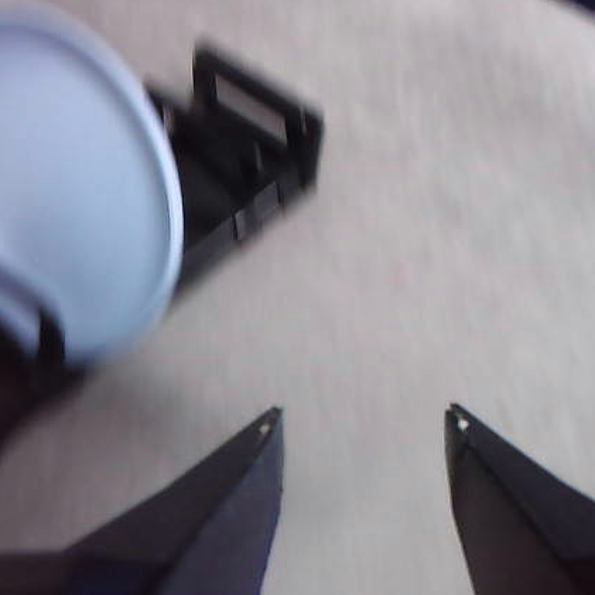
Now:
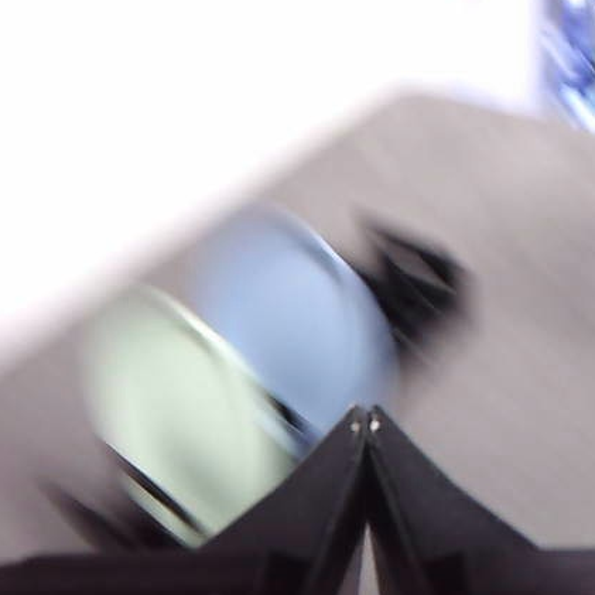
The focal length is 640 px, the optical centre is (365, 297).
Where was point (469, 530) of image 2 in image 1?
on the gripper
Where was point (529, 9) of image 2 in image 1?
out of view
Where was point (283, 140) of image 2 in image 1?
out of view
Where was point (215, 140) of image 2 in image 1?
out of view
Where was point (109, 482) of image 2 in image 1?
out of view
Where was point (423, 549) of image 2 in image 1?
on the gripper
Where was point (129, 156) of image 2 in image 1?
out of view
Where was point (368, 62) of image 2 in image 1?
out of view
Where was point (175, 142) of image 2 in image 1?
out of view
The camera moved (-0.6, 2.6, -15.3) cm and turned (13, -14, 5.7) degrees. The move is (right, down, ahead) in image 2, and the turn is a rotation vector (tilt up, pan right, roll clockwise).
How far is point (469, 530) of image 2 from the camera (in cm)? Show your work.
Same point in image 1: it moves with the camera, so can't triangulate
Depth ≈ 8.3 cm
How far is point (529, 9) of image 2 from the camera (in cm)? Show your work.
Same point in image 1: out of view, so can't triangulate
Depth ≈ 143.0 cm
